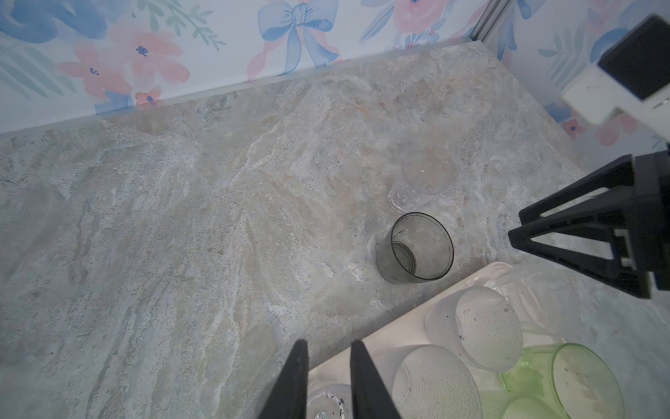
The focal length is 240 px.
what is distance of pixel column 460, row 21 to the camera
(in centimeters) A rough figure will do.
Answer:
60
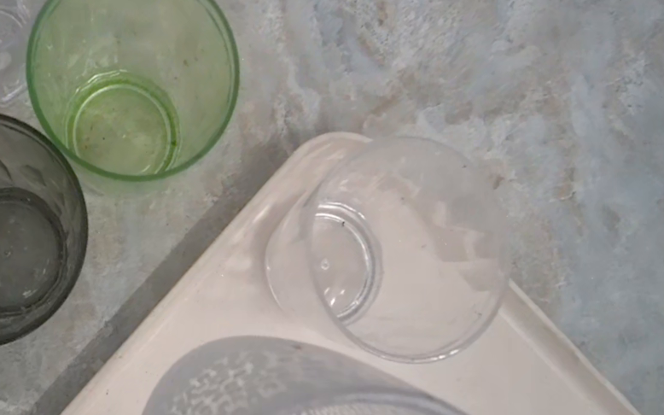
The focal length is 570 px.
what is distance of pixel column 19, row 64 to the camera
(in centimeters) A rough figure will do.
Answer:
25
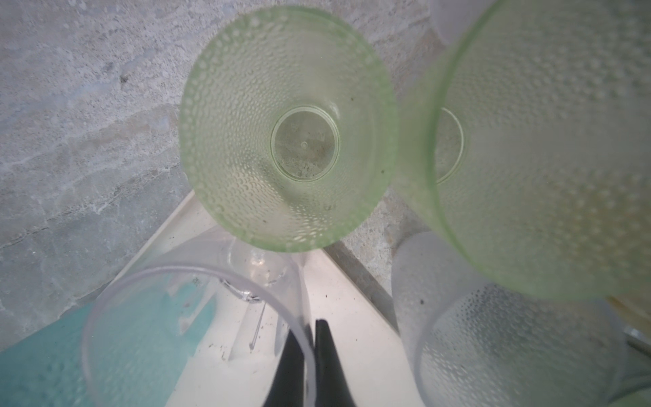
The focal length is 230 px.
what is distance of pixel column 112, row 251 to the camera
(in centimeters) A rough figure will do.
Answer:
18
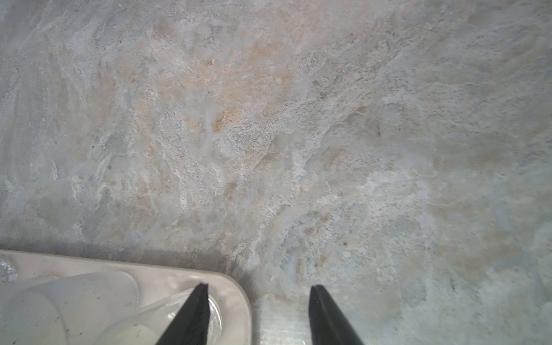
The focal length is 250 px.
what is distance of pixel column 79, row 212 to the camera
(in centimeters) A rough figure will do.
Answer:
27
